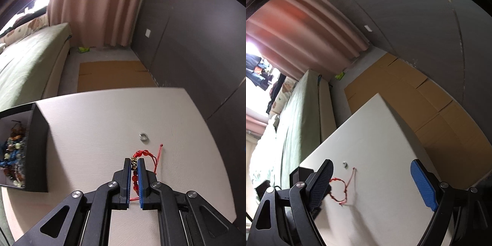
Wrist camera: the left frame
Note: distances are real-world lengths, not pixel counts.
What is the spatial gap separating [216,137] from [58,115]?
2.184 feet

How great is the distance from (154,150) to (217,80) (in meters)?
0.543

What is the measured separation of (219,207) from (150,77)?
3.589 ft

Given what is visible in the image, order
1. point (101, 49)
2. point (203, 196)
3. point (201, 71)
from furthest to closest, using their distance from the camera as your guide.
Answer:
point (101, 49) > point (201, 71) > point (203, 196)

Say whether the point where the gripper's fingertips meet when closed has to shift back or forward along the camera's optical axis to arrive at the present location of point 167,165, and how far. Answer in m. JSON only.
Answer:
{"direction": "forward", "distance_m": 0.033}

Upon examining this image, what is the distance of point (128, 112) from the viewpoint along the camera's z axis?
20.7cm

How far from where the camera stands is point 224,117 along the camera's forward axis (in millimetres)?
400

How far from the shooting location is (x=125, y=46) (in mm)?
1308

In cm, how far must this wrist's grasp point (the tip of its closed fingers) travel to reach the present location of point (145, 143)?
5.8

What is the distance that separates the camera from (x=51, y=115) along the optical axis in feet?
0.610

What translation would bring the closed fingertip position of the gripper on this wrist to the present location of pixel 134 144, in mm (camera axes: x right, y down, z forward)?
(6, -11, 48)

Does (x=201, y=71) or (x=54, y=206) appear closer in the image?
(x=54, y=206)

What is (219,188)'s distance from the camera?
0.442 ft

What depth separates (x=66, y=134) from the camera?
170mm

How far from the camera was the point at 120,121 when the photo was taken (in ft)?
0.642

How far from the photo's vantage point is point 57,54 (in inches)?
24.20

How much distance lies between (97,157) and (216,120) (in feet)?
1.960

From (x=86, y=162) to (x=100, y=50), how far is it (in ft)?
4.978

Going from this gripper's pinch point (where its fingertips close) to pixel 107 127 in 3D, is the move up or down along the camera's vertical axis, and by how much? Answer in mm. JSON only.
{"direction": "up", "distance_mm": 37}

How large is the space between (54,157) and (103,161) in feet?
0.252

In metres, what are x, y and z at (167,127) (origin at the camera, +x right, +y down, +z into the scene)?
(0.080, 0.008, 0.199)

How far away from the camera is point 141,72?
3.466 feet

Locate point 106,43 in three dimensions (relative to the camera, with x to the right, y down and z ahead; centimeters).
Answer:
(-23.6, -102.2, 122.5)

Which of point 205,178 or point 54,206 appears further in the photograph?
point 205,178

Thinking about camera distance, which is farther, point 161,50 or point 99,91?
point 161,50

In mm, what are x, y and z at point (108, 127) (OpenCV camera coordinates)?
(-23, 7, 187)

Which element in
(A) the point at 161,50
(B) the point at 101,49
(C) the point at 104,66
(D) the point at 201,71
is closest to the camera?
(D) the point at 201,71
